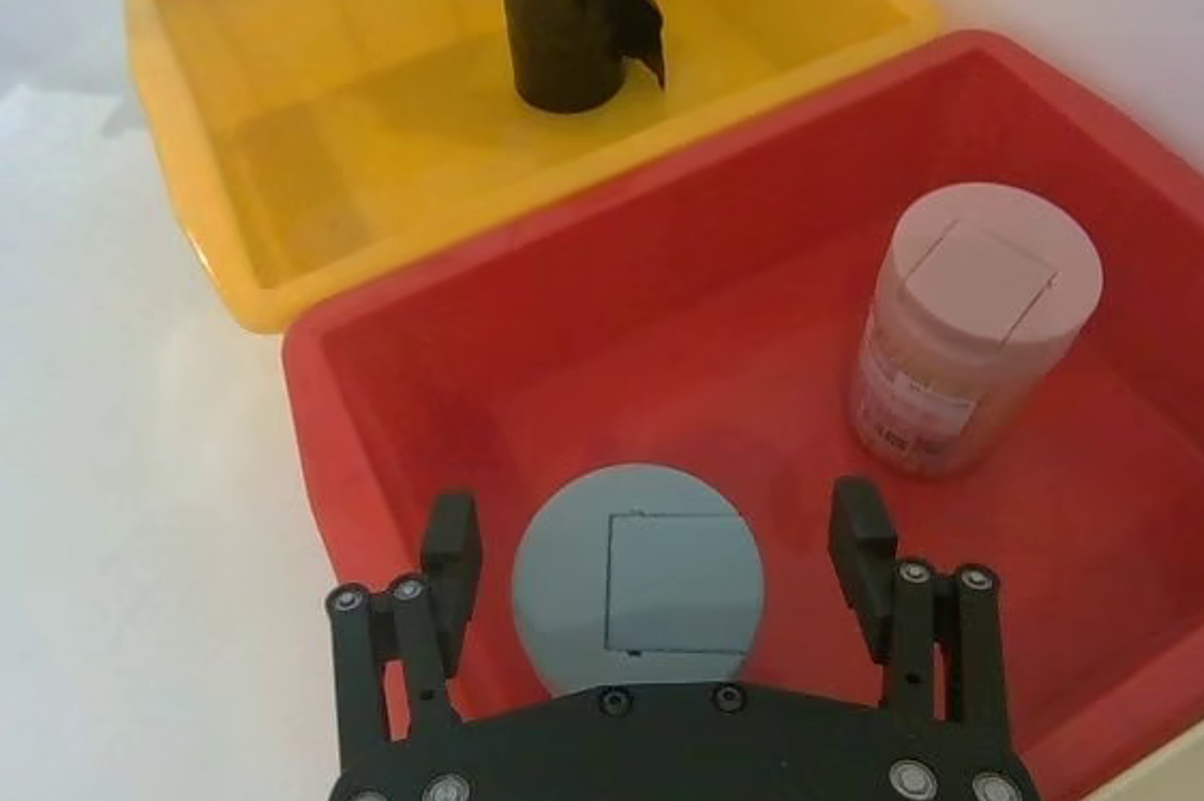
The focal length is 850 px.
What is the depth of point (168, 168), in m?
0.25
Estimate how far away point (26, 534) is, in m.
0.27
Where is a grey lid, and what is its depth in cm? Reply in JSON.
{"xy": [639, 583], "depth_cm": 15.9}
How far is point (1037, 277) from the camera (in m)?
0.20
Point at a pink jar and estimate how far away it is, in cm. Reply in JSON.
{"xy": [975, 326], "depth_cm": 19.1}
